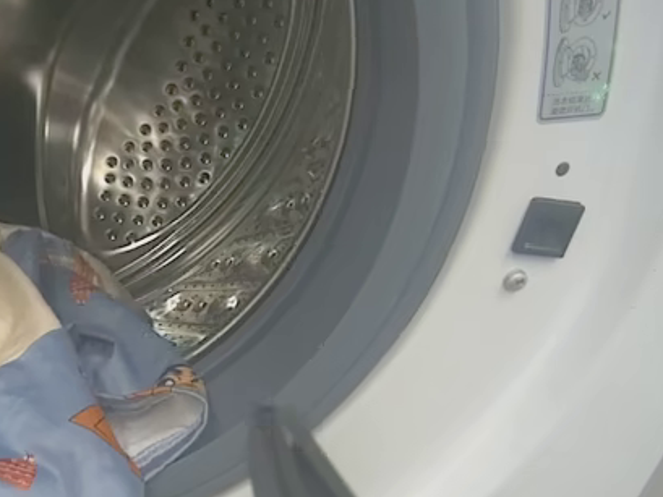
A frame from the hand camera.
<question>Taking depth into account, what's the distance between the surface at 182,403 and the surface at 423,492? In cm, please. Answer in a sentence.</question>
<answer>Between the surface at 182,403 and the surface at 423,492, the distance is 10.9 cm.</answer>
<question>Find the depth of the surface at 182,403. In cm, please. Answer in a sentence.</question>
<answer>The depth of the surface at 182,403 is 32.1 cm.</answer>
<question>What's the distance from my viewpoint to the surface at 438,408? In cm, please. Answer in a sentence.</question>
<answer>The surface at 438,408 has a depth from the camera of 33.6 cm.</answer>
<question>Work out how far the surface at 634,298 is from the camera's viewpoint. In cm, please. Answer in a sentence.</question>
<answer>The surface at 634,298 lies at roughly 32.1 cm from the camera.</answer>
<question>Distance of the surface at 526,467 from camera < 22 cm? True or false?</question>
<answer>False</answer>
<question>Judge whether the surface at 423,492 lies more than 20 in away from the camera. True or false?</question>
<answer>False</answer>
